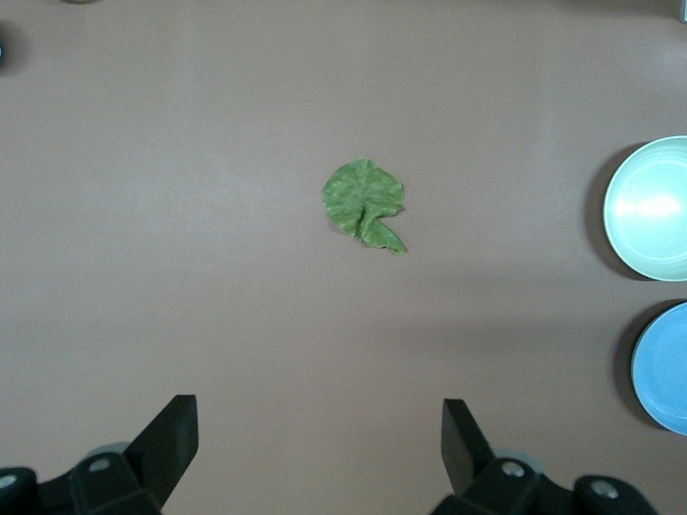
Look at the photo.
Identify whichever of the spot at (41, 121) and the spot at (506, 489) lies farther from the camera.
Of the spot at (41, 121) and the spot at (506, 489), the one sitting further away is the spot at (41, 121).
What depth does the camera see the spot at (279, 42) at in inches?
In camera coordinates, the spot at (279, 42) has a depth of 23 in.
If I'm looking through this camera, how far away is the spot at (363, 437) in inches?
The spot at (363, 437) has a depth from the camera of 24 in.
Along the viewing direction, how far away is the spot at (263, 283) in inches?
The camera's distance to the spot at (263, 283) comes out to 24 in.
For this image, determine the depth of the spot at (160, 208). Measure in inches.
From the lens, the spot at (160, 208) is about 24 in away.
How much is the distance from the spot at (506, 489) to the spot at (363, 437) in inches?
From the spot at (506, 489) to the spot at (363, 437) it is 22 in.
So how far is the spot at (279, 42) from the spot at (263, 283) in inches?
distance from the spot at (279, 42) to the spot at (263, 283) is roughly 14 in
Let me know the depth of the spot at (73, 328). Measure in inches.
The camera sees the spot at (73, 328) at a depth of 24 in.
